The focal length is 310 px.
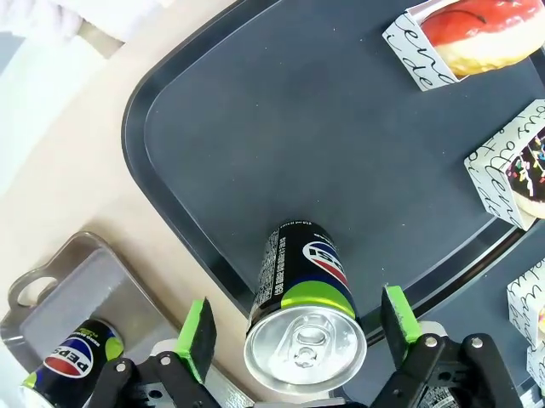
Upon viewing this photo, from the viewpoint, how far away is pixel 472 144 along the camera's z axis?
0.201 metres

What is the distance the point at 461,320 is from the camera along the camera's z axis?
247mm

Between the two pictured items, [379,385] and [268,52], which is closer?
[268,52]

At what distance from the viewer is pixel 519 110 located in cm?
19.0

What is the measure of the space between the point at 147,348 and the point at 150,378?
211 mm

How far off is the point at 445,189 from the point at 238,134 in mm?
161

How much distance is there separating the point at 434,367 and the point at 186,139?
20.2 cm

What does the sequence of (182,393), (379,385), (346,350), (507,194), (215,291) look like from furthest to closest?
(379,385) > (215,291) > (507,194) > (346,350) > (182,393)

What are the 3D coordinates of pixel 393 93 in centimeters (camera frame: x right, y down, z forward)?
(8.1, -8.9, 19.4)

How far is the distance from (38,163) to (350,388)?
36.9 cm

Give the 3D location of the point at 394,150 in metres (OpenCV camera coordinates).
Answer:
(0.083, -0.050, 0.206)

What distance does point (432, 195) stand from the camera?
21.5 cm

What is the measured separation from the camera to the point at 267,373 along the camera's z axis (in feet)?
0.418

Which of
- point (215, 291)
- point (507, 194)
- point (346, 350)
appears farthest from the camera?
point (215, 291)

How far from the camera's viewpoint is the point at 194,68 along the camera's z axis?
194 mm

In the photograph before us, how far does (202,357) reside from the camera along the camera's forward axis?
0.360 ft

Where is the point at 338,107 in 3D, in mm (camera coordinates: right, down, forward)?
(41, -77, 199)

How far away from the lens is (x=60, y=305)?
0.258 metres

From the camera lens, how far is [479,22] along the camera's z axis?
105 mm

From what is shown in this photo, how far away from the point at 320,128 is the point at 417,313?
7.01 inches

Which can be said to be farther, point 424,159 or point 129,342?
point 129,342

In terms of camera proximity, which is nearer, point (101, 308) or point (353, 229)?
point (353, 229)

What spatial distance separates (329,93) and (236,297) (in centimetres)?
16.8
